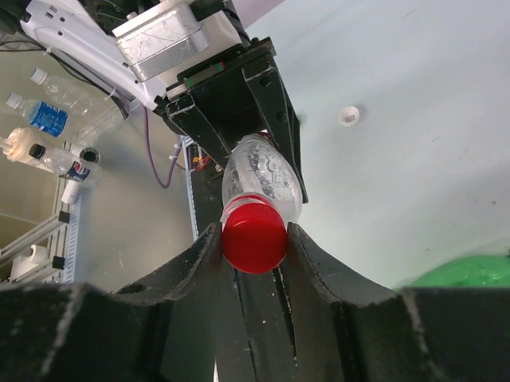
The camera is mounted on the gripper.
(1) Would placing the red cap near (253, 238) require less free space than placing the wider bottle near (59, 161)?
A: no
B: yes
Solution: B
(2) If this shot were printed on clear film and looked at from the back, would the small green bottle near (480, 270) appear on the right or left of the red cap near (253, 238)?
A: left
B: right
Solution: A
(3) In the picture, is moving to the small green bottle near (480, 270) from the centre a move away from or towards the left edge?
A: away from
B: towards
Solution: A
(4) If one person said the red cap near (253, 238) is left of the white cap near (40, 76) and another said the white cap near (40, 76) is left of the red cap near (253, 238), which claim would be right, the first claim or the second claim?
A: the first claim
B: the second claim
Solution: B
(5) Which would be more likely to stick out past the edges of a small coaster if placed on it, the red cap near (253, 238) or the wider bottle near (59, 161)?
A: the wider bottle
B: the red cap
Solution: A
